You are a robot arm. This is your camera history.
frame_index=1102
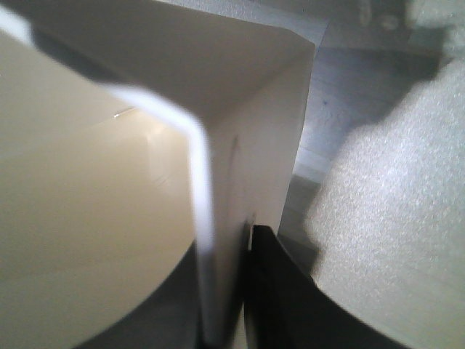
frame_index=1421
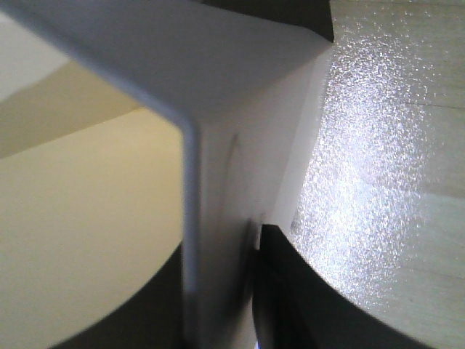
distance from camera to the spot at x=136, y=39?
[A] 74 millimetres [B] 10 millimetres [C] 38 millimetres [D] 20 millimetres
A

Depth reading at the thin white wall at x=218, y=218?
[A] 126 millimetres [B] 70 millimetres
B

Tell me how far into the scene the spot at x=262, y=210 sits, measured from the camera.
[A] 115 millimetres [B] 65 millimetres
A

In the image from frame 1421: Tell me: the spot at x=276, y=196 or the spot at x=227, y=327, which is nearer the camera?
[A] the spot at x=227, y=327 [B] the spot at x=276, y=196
A

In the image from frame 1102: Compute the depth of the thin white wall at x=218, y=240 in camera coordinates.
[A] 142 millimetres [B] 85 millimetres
B

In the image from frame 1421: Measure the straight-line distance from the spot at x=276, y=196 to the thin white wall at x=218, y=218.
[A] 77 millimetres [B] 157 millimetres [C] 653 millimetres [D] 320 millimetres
A

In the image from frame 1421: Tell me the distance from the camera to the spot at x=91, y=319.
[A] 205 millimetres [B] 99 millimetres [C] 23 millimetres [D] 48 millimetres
A

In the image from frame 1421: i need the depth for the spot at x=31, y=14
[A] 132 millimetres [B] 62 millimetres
B

